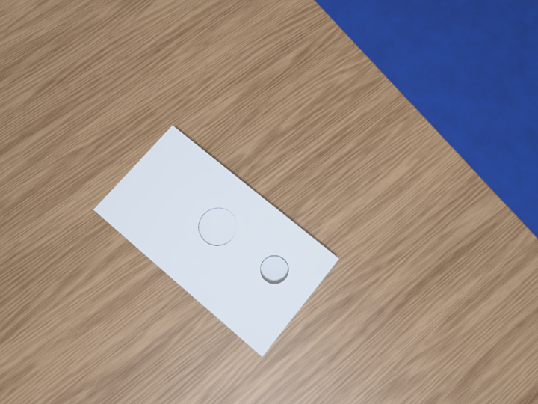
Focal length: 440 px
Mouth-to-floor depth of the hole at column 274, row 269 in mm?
10
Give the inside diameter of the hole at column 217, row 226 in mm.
32
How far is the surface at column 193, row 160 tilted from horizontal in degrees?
0
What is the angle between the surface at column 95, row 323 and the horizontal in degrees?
0
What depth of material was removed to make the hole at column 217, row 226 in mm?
3
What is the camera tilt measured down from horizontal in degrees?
76
